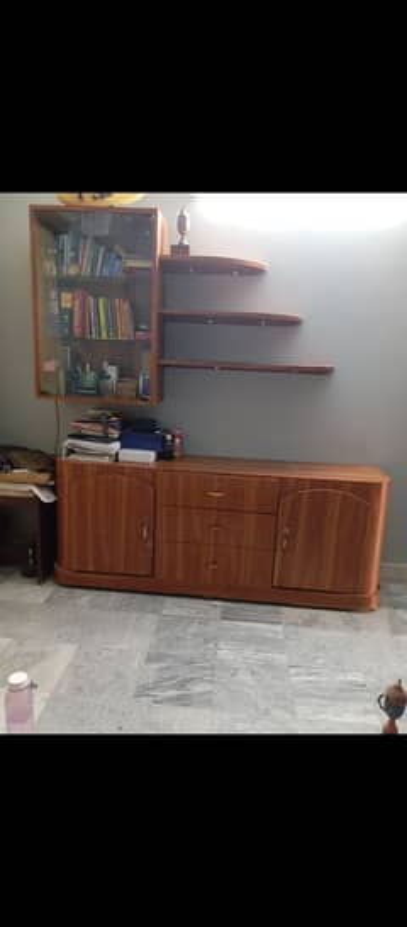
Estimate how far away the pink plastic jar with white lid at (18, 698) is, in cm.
127.3
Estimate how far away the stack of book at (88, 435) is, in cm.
251.2
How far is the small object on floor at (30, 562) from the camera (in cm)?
269.4
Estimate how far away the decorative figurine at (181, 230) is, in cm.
242.0
